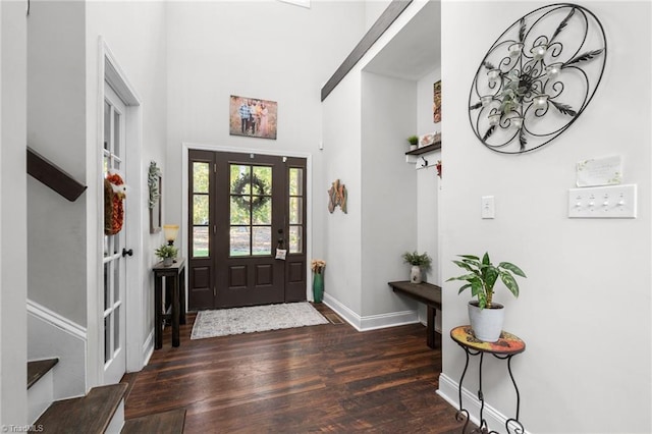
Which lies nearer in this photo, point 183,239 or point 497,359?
point 497,359

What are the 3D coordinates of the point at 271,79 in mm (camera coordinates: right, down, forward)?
(-783, -1969, 4238)

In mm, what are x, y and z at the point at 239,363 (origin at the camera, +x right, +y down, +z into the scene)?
(-714, 1213, 2447)

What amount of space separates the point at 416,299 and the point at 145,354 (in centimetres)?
243

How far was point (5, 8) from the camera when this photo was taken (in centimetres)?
66

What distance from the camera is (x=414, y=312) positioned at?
11.2ft

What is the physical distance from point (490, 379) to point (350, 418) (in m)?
0.85

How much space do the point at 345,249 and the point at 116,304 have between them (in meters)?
2.30

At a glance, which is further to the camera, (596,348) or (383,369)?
(383,369)

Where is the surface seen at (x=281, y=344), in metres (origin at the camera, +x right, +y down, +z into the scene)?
(-0.42, 1.21, 2.79)

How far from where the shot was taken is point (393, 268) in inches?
132

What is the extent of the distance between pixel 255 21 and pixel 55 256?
410 centimetres

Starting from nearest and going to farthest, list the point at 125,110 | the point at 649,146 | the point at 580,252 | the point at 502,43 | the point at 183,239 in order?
1. the point at 649,146
2. the point at 580,252
3. the point at 502,43
4. the point at 125,110
5. the point at 183,239

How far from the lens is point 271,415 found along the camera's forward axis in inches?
71.4

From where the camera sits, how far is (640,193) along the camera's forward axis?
111 centimetres

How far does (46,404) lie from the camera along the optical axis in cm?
127

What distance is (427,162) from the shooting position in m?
3.21

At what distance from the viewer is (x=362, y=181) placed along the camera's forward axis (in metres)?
3.21

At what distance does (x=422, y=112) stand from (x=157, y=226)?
311cm

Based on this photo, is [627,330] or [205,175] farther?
[205,175]

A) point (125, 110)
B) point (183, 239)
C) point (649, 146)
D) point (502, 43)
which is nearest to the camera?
point (649, 146)

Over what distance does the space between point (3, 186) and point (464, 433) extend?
2163 mm

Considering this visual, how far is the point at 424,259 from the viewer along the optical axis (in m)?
3.24
